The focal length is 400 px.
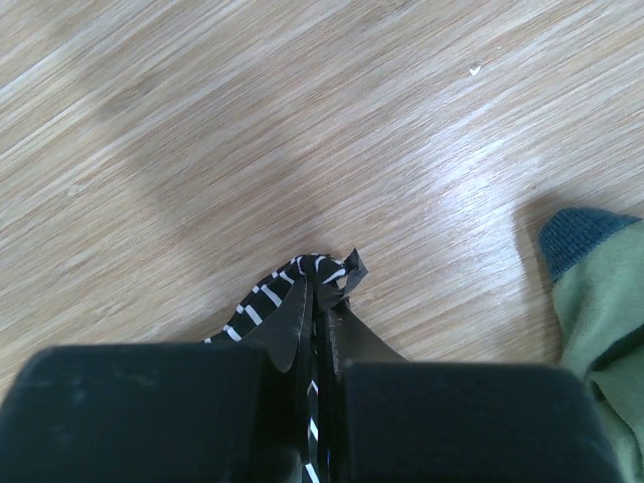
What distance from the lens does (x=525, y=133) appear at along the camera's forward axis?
0.136 metres

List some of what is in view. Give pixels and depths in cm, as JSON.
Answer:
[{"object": "dark teal cloth", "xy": [584, 236], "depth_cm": 12.2}]

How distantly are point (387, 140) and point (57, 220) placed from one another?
0.129 metres

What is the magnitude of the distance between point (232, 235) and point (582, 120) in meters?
0.130

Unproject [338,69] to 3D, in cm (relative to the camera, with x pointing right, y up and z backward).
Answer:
(0.5, 5.8, -13.3)

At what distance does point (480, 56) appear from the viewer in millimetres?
130

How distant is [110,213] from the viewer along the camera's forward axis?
0.489 feet

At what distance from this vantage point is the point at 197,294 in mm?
156

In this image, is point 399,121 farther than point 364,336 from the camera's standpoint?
Yes

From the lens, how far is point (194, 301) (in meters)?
0.157

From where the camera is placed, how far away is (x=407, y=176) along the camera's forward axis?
0.463ft

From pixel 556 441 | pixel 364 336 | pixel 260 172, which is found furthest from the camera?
pixel 260 172

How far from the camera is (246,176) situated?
14.3cm

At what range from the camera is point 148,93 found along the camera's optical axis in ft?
0.450

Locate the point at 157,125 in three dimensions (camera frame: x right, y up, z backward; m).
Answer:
(-0.059, 0.041, -0.140)

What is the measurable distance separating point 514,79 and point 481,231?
0.174 feet

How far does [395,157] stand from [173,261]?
0.305 ft

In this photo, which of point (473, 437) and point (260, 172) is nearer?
point (473, 437)
